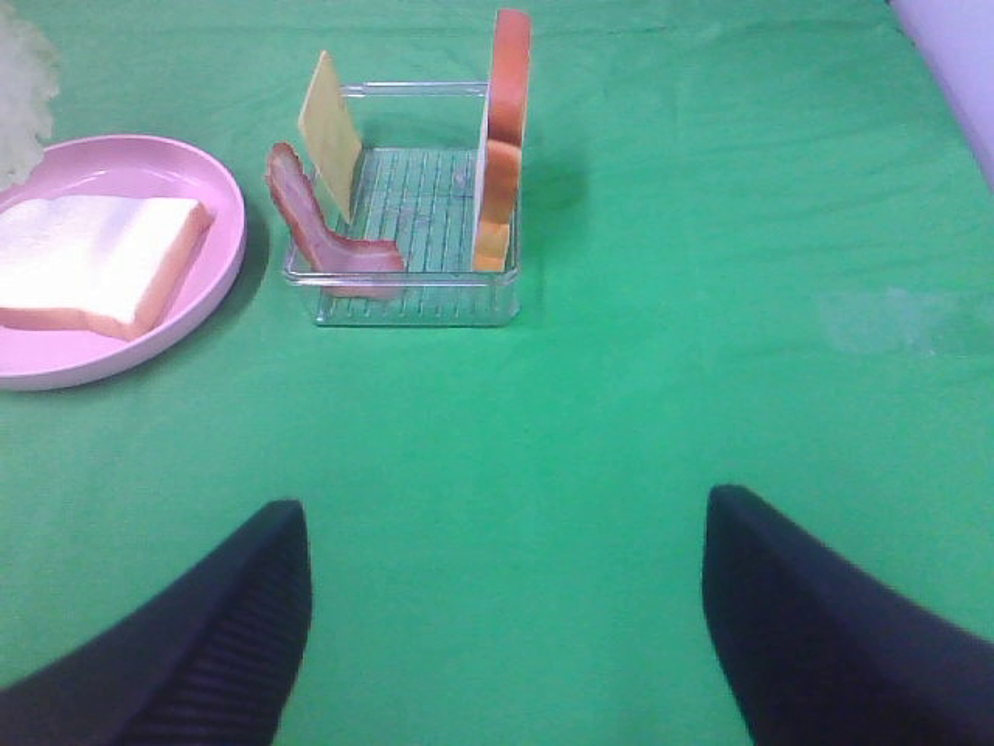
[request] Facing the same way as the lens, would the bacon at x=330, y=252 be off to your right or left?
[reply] left
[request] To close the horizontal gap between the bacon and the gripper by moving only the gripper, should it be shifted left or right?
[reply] left
